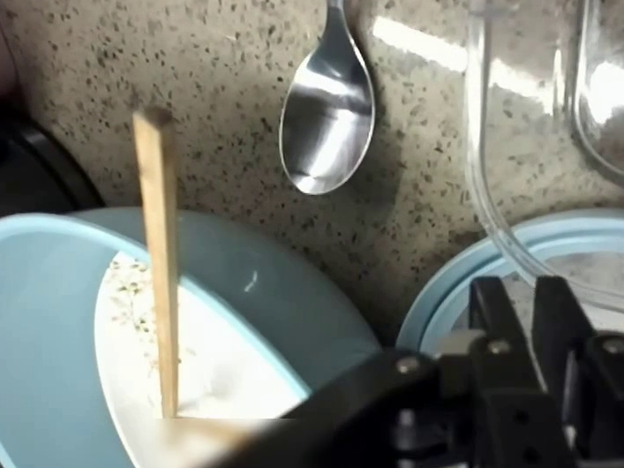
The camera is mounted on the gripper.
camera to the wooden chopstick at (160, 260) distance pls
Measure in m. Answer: 0.182 m.
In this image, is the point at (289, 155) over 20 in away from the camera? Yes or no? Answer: No.
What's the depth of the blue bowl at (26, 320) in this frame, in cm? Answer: 31.2 cm.
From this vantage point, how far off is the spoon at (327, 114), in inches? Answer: 9.5 in.
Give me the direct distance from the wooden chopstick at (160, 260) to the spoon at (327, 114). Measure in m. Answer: 0.090 m.
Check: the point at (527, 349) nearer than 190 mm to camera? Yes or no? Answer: Yes.
